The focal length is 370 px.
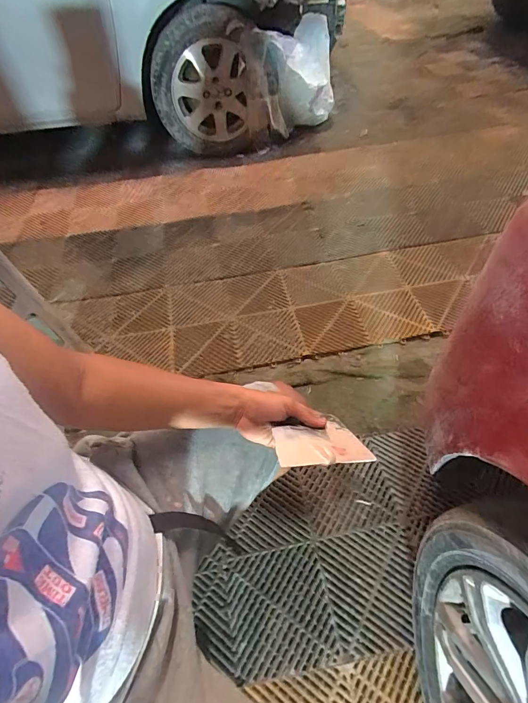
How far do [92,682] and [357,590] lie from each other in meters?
0.552

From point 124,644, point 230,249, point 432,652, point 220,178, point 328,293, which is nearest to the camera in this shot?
point 124,644

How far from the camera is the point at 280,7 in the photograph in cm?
145.9

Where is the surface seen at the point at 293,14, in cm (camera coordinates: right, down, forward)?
(12.6, -143.0, 153.9)

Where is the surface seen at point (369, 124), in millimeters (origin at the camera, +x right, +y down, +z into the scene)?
(617, -1334, 2162)

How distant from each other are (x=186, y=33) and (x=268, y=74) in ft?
1.234

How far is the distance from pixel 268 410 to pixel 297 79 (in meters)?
1.726

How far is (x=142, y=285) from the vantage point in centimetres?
131.0

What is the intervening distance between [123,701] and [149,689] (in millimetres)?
27

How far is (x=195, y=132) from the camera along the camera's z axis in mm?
1720

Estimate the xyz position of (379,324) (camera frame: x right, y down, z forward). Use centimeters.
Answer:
(35.7, -8.4, 116.2)

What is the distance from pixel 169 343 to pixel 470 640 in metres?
0.947

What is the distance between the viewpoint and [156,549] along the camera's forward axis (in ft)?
1.610

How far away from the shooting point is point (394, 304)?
1.206 metres

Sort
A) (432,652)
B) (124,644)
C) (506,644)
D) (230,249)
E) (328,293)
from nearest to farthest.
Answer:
(124,644) < (506,644) < (432,652) < (328,293) < (230,249)

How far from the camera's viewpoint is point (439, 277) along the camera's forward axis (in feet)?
4.158

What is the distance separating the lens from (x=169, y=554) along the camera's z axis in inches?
19.57

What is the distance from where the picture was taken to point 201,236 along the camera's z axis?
1443mm

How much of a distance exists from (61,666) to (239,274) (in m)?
1.174

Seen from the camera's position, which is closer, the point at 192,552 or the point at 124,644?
the point at 124,644

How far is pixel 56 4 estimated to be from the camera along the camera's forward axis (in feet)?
4.333

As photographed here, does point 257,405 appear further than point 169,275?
No

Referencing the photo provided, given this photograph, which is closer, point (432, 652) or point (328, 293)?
point (432, 652)
